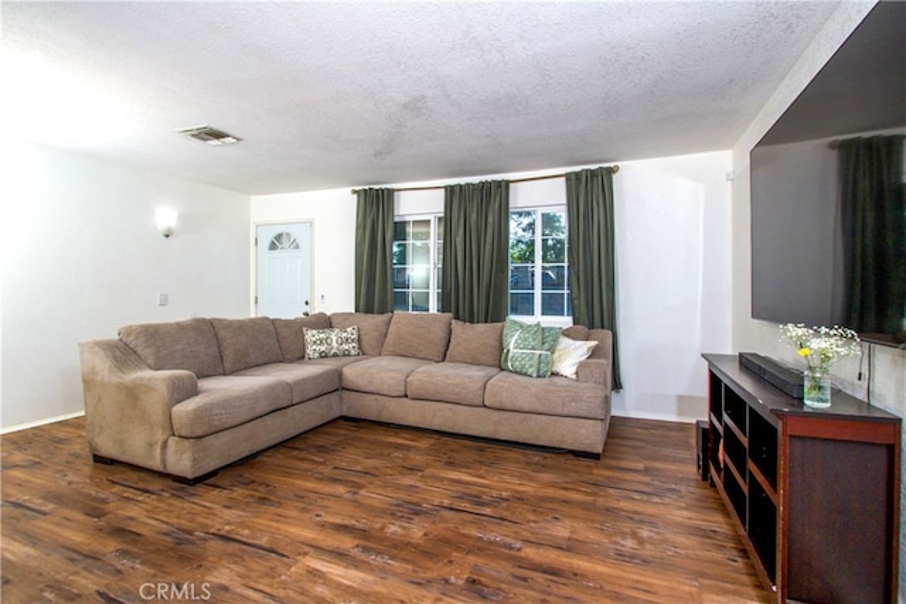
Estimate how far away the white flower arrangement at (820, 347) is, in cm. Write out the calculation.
Endpoints: (781, 336), (860, 341)
Actual size ≈ 30.2 cm
Apparent size = √((860 - 781)² + (341 - 336)²) = 79 px
Focal length ≈ 410 px
Distance = focal length × actual size / apparent size = 410 × 30.2 / 79 = 156.7 cm
